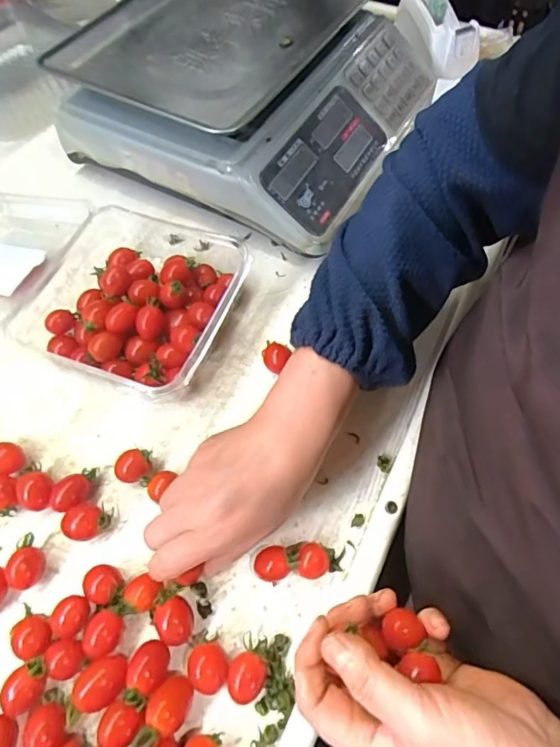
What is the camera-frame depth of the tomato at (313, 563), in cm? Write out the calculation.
Edge pixels: (313, 542), (313, 579)
Real span across the view ≈ 2.8 cm
Span in the image = 579 − 542 = 37 px
Focal length ≈ 480 px
Distance from the camera = focal length × real span / span in the image = 480 × 2.8 / 37 = 36.3 cm
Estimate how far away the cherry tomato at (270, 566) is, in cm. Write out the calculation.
Edge pixels: (274, 545), (274, 583)
Real span across the view ≈ 2.9 cm
Span in the image = 583 − 545 = 38 px
Distance from the camera = focal length × real span / span in the image = 480 × 2.9 / 38 = 36.6 cm
